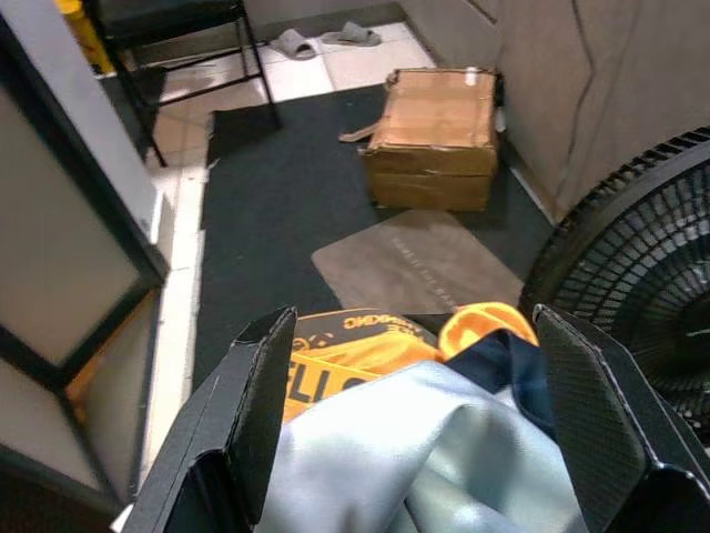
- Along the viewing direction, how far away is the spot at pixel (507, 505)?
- ~13.8 centimetres
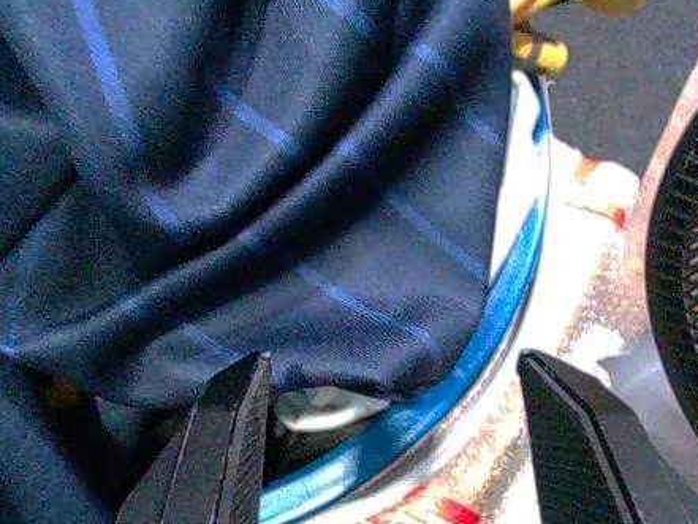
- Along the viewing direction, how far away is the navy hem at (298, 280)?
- ~13.2 centimetres
